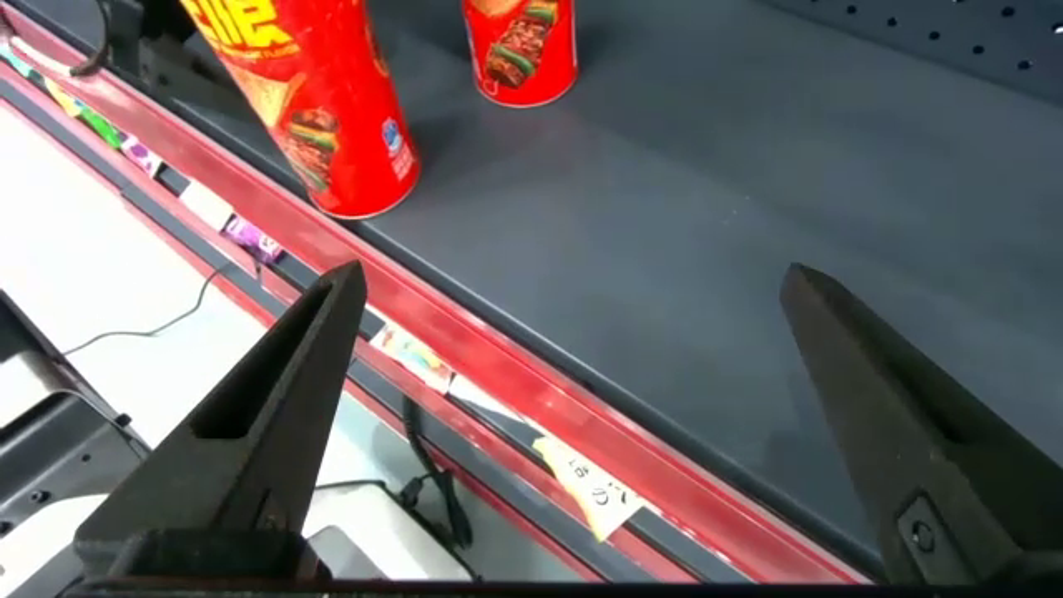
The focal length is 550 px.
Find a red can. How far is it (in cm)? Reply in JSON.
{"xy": [296, 50], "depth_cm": 20.4}
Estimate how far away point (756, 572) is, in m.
0.233
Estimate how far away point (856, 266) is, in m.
0.263
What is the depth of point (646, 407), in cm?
23.6
